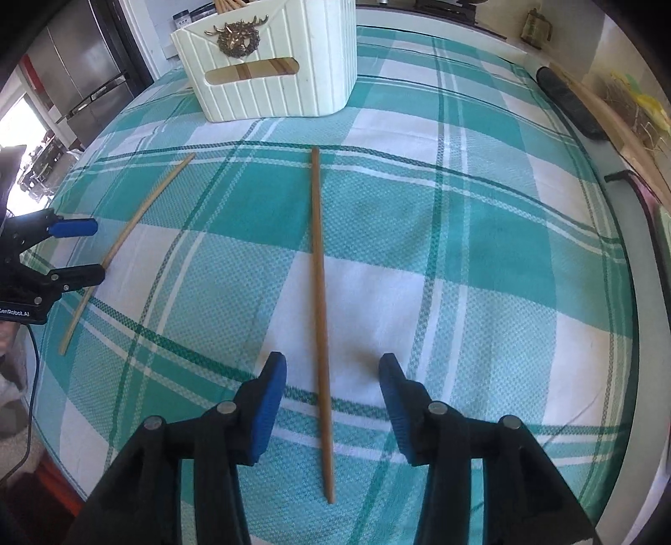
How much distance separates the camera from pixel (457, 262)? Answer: roughly 5.6 in
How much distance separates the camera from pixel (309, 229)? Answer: roughly 6.1 in
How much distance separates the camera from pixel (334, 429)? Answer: roughly 4.5 in
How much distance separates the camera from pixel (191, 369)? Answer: roughly 5.1 in
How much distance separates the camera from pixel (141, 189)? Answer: roughly 7.5 in
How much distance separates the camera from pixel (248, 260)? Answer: roughly 5.9 in
